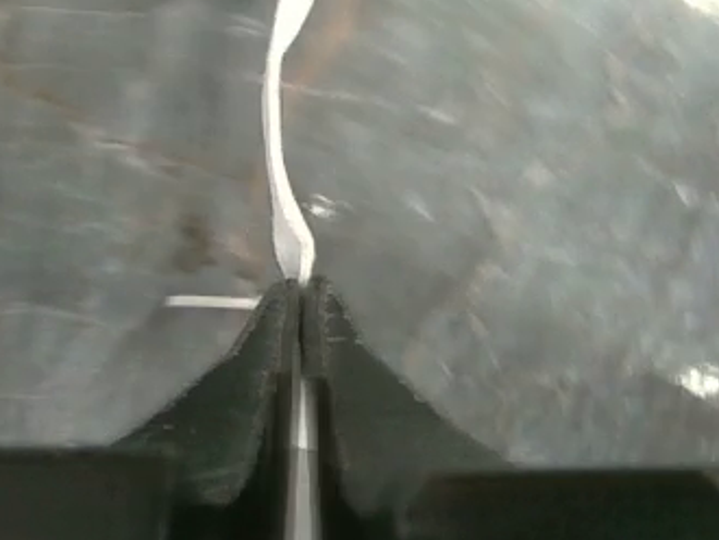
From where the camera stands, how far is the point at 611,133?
0.632ft

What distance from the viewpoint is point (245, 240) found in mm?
184

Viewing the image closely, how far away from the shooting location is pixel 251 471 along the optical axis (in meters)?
0.072

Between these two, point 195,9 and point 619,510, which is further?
point 195,9

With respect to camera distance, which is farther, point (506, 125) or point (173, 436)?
point (506, 125)

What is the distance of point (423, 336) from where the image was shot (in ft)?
0.652

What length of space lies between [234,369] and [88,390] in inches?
3.74

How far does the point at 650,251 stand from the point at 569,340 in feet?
0.092

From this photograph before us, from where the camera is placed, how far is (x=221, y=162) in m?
0.178

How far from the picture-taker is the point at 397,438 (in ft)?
0.281

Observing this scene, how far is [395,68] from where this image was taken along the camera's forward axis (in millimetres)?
179

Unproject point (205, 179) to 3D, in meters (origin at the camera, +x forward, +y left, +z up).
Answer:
(0.179, 0.033, 0.019)

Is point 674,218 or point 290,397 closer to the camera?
point 290,397

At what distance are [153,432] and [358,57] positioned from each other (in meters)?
0.110

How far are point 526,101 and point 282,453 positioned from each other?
0.123 metres

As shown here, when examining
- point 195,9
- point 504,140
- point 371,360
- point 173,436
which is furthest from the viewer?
point 504,140

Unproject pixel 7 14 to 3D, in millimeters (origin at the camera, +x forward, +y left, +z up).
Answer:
(161, 70, 51)

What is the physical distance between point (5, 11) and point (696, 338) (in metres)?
0.173

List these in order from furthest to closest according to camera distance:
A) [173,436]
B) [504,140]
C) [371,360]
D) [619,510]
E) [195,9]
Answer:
[504,140] > [195,9] > [371,360] > [173,436] > [619,510]

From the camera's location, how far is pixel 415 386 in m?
0.202

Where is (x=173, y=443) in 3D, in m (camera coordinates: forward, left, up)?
(0.082, 0.018, -0.016)

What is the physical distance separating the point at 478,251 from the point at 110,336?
84 millimetres

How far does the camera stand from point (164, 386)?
0.191 m
